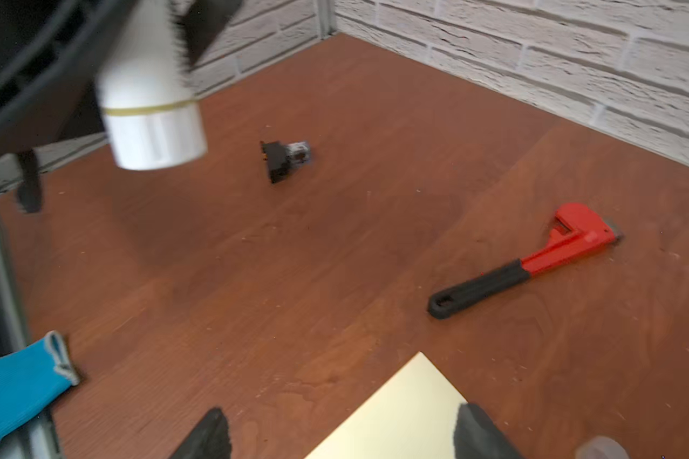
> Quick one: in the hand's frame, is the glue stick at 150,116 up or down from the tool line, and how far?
up 66 millimeters
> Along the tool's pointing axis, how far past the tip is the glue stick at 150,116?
38 millimeters
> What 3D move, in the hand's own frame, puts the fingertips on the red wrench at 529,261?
right 200 millimeters / down 121 millimeters / forward 255 millimeters
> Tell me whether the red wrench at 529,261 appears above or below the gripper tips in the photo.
above
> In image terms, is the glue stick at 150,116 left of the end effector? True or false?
true
